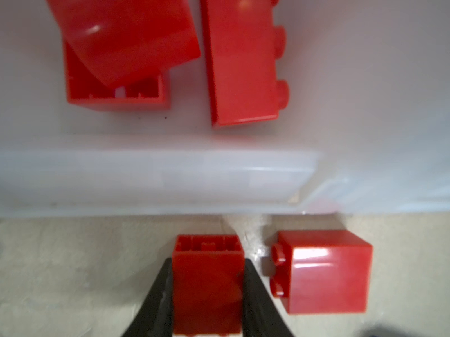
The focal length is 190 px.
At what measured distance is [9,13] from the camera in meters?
0.071

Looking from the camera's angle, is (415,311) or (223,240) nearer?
(223,240)

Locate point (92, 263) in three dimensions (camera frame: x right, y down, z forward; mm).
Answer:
(-68, 45, 93)

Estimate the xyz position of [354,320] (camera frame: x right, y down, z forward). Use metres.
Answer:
(0.073, 0.080, 0.116)

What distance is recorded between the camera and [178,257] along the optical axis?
3.20 inches

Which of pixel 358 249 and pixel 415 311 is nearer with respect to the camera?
pixel 358 249

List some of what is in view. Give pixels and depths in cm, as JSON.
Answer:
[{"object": "red lego", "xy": [207, 280], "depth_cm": 8.3}]

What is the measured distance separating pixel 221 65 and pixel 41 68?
0.265 ft

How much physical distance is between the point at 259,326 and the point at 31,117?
0.399ft

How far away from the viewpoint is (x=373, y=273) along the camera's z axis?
0.113 meters

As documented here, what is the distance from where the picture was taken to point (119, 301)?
0.097 meters

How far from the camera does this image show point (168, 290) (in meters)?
0.074

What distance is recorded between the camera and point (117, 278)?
0.313 ft

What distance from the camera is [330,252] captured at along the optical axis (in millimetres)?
90

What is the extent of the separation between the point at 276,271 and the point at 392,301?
0.074 meters

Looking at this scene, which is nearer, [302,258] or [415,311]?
[302,258]

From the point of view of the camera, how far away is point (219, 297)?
3.30 inches

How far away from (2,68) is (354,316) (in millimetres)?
211
